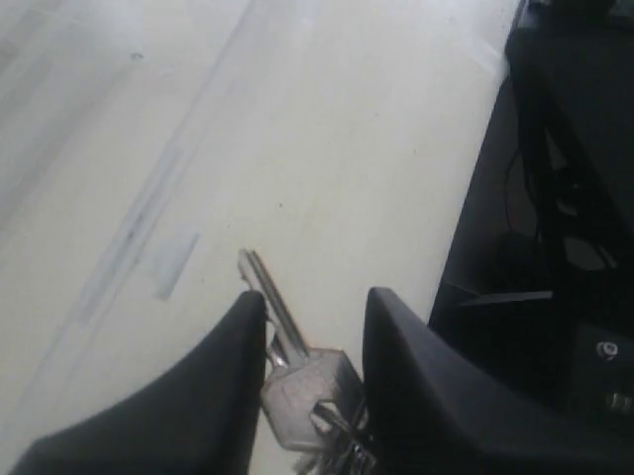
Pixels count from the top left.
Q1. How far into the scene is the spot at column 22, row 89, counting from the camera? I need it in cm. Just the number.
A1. 34

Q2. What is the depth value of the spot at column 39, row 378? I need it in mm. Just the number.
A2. 261

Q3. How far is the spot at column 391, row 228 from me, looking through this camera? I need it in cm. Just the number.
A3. 29

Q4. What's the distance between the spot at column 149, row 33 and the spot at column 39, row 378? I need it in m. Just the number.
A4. 0.25

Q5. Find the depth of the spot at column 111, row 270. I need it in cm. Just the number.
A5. 29

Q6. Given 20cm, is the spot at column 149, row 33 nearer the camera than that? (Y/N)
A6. N

